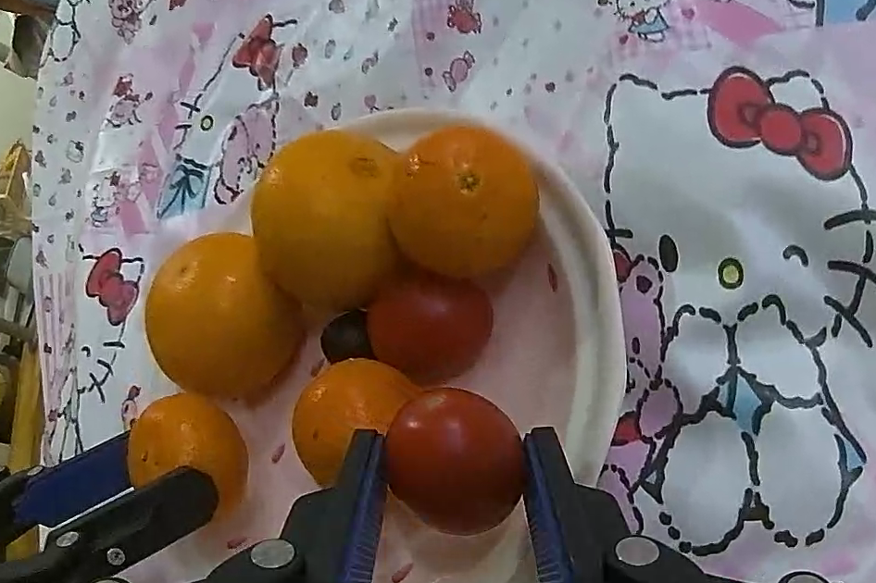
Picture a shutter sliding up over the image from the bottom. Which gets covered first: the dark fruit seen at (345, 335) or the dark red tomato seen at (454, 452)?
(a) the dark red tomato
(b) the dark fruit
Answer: (a) the dark red tomato
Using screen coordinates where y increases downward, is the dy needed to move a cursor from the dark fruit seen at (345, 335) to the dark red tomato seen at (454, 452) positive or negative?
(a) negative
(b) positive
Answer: (b) positive
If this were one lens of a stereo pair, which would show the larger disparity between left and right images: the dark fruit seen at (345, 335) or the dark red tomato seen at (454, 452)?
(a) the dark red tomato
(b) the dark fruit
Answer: (a) the dark red tomato
